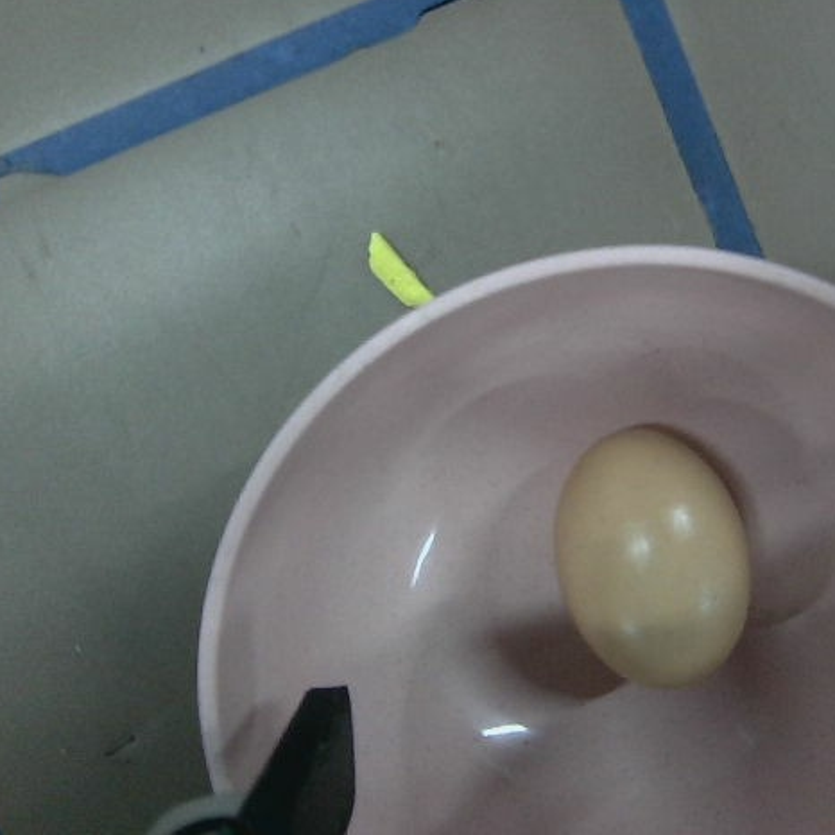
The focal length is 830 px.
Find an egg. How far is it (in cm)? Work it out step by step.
Location: (651, 552)
Opposite edges: (653, 429), (653, 685)
Size in pixels = 685 − 429 = 256 px
True size ≈ 5.6 cm
Depth = focal length × true size / size in pixels = 830 × 5.6 / 256 = 18.2 cm
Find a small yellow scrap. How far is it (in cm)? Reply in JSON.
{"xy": [393, 271], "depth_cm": 19.6}
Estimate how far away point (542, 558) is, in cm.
19.9
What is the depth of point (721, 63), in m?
0.195
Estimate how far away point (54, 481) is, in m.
0.200
